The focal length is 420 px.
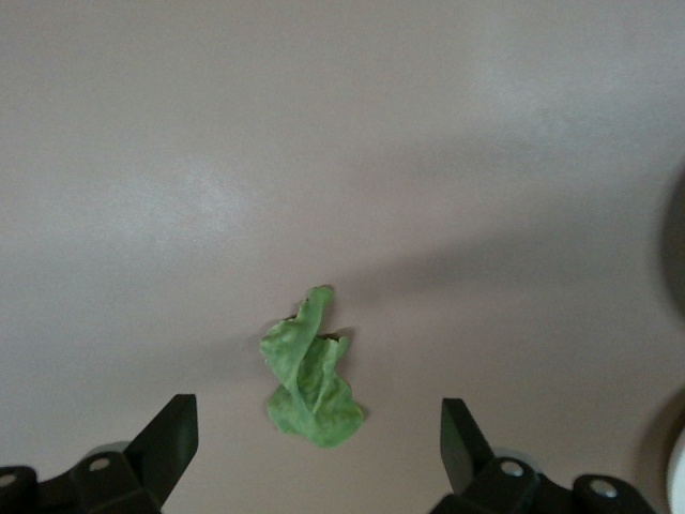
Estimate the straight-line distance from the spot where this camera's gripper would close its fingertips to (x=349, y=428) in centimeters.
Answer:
16.9

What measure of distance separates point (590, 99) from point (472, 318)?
0.18 meters

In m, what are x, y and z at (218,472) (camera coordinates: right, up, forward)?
(-0.107, -0.178, 0.348)

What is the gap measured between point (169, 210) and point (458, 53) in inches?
9.29

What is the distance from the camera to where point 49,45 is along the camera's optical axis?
286 millimetres

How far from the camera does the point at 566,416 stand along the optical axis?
337 millimetres

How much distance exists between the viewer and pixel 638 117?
29.4cm

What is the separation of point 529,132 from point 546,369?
0.18 m

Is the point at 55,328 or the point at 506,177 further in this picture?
the point at 55,328

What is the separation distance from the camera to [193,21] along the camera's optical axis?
0.28m

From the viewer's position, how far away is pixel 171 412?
0.14m

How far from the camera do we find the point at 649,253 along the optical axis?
31.2cm

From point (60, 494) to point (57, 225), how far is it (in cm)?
26.7

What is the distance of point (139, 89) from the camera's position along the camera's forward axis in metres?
0.29

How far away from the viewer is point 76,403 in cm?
33.6

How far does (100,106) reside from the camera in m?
0.29

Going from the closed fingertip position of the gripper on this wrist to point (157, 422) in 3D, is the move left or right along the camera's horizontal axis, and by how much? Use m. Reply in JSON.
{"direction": "left", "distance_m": 0.049}

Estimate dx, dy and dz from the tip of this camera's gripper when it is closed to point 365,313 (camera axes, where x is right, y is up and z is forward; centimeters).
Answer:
(2.6, 2.2, 15.8)

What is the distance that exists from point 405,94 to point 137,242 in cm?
22.5

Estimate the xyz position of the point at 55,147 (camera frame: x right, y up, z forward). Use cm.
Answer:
(-21.1, 8.3, 29.8)

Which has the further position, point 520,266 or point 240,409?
point 240,409

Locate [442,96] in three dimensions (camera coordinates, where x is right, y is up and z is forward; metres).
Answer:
(0.068, 0.116, 0.292)

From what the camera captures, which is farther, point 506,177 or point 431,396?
point 431,396

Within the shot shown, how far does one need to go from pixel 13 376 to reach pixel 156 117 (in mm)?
240

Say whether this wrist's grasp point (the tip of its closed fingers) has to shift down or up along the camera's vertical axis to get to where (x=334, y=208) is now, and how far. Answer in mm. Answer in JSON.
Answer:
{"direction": "up", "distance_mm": 102}
